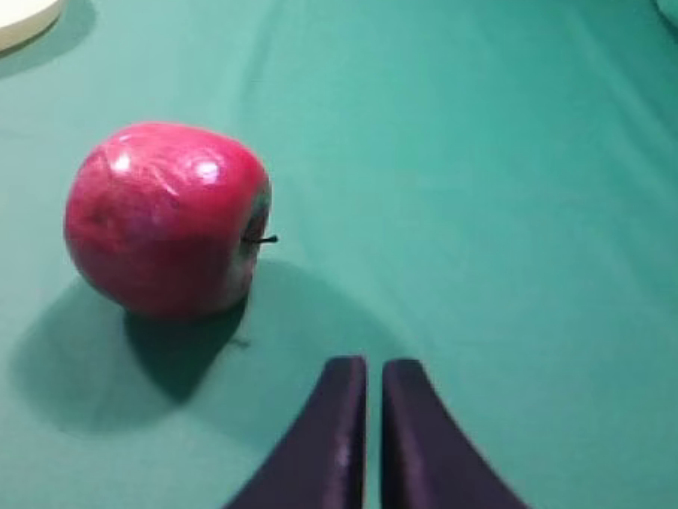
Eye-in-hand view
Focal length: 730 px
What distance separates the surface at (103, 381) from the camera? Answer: It's about 0.292 m away.
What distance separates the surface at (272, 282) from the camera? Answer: It's about 0.335 m away.
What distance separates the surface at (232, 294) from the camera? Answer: It's about 0.298 m away.
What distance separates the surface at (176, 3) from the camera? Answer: It's about 0.551 m away.
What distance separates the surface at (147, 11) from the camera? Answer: It's about 0.537 m away.
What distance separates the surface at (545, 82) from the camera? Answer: It's about 0.488 m away.
